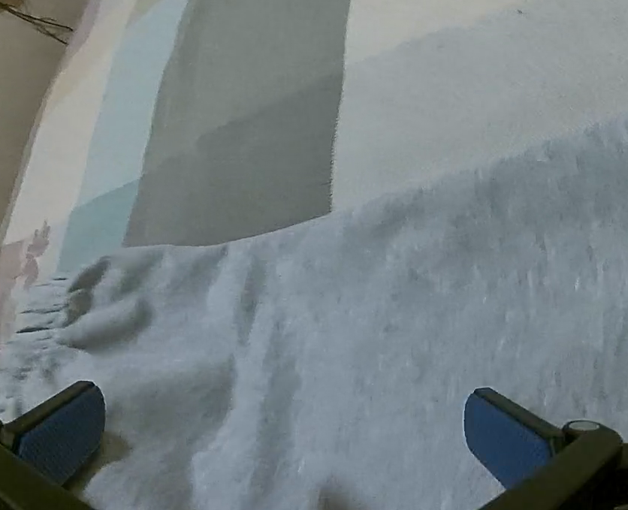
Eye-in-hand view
[request] Distance of point (415, 294) from the lens?
[A] 18.5 centimeters
[B] 9.2 centimeters
[reply] A
[request] the depth at the garment at (457, 316)?
[A] 9.8 centimeters
[B] 17.2 centimeters
[reply] B
[request] Point (318, 245) is less than 18 centimeters from camera, true?
[A] Yes
[B] No
[reply] B
[request] Give the depth of point (147, 70) relative to the camera.
[A] 145.3 centimeters
[B] 50.9 centimeters
[C] 102.4 centimeters
[D] 72.2 centimeters
[reply] B
[request] whether point (110, 212) is farther from the viewer than point (448, 173)
[A] No
[B] Yes
[reply] B
[request] In this photo, does point (384, 304) lie less than 48 centimeters from the point the shot was taken from?
[A] No
[B] Yes
[reply] B
[request] Distance from camera to point (192, 170): does it exceed 10 centimeters?
[A] No
[B] Yes
[reply] B
